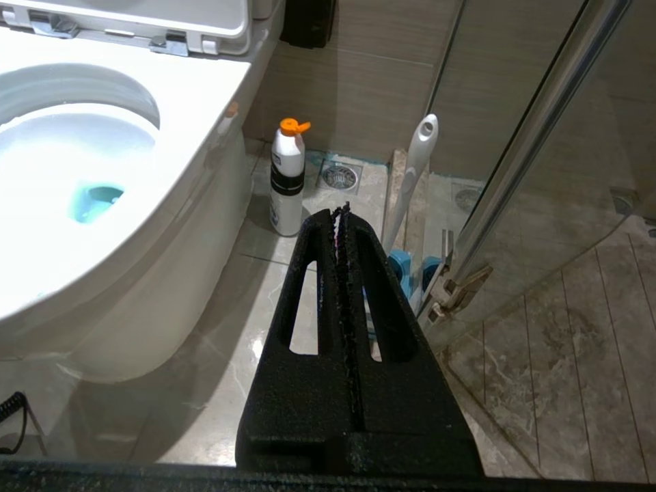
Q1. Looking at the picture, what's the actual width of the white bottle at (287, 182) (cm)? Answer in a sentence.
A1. The true width of the white bottle at (287, 182) is 6.4 cm.

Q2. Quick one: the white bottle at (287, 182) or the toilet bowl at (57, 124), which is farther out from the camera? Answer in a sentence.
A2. Ranking the toilet bowl at (57, 124) and the white bottle at (287, 182) by depth, the farther comes out as the white bottle.

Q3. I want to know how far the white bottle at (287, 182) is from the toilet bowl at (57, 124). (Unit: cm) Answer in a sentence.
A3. The segment joining the white bottle at (287, 182) and the toilet bowl at (57, 124) has a length of 38.6 cm.

